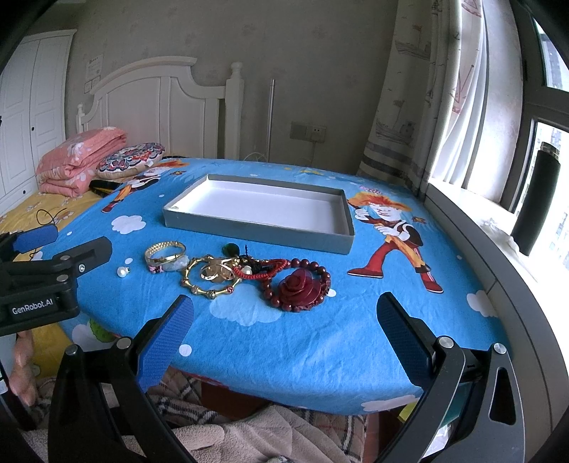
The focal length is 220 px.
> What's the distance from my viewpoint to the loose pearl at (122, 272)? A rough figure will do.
22 centimetres
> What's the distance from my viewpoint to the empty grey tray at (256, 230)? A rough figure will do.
30 centimetres
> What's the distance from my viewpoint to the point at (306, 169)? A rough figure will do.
63 centimetres
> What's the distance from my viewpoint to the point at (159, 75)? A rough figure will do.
86 centimetres
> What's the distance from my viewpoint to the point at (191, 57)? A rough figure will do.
81 centimetres
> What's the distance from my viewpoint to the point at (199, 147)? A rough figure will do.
110 centimetres
